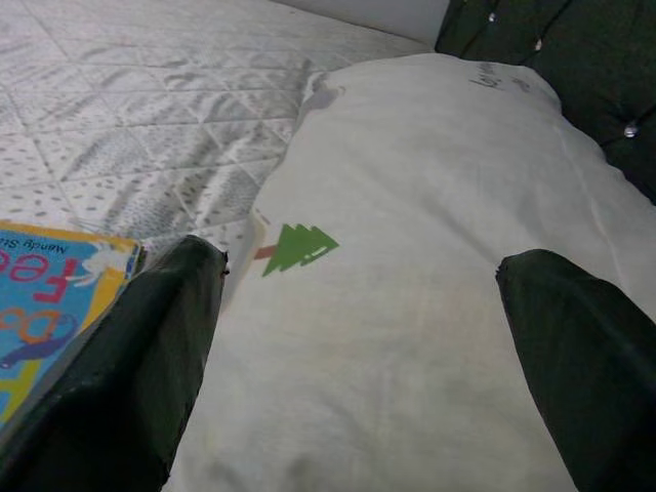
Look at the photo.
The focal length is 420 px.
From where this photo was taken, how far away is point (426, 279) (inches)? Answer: 7.9
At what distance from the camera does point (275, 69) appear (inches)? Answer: 32.2
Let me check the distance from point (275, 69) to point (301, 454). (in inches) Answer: 30.5
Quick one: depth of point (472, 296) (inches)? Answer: 7.6
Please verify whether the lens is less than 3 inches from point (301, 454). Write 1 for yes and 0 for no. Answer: 0
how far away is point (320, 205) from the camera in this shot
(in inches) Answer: 10.4
